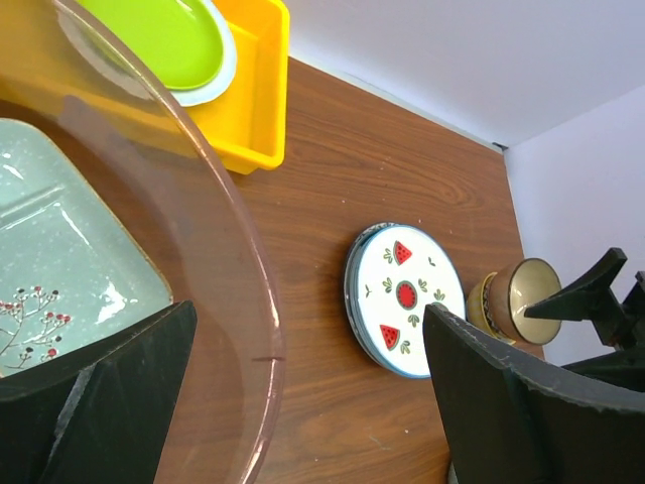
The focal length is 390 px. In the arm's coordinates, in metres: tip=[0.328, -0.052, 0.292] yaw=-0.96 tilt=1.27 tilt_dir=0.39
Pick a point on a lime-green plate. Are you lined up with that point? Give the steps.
Lime-green plate: at (173, 35)
Going straight down, the gripper lands at: (141, 358)
Error right in the image ≈ -0.031 m, ignoring height (the point only appears right of the landing spot because of the viewpoint)
Error up in the image ≈ 0.340 m
Image right, in the arm's axes = (cos(yaw), sin(yaw)) = (cos(-0.96), sin(-0.96)) = (0.574, -0.819)
Image up, in the arm's axes = (-sin(yaw), cos(yaw)) = (0.819, 0.574)
Move = error right × image right + error up × image up = -0.031 × (0.574, -0.819) + 0.340 × (0.819, 0.574) = (0.261, 0.221) m
Target = tip + move = (0.328, -0.052) + (0.261, 0.221) = (0.589, 0.169) m
Distance to move = √(0.261² + 0.221²) = 0.342 m
Lined up (within 0.02 m)? 0.342 ≥ 0.02, so no
